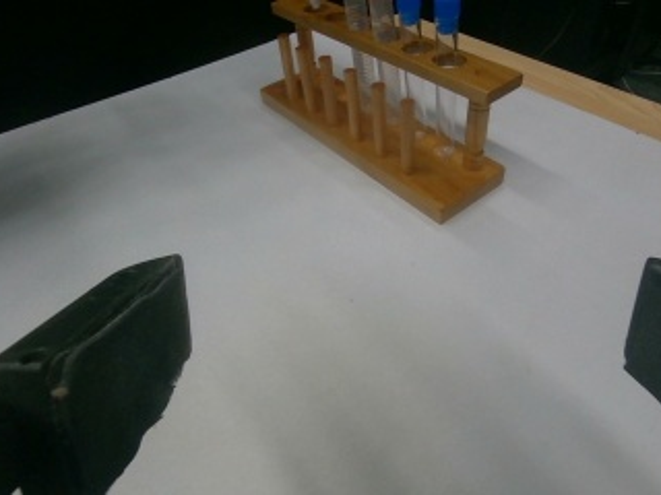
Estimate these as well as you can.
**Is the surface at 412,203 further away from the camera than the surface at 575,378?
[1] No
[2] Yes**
[2] Yes

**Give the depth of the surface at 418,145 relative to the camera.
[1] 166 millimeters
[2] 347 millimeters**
[2] 347 millimeters

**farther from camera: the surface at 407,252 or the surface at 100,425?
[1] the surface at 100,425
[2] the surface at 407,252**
[2] the surface at 407,252

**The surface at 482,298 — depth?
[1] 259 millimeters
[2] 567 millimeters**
[1] 259 millimeters

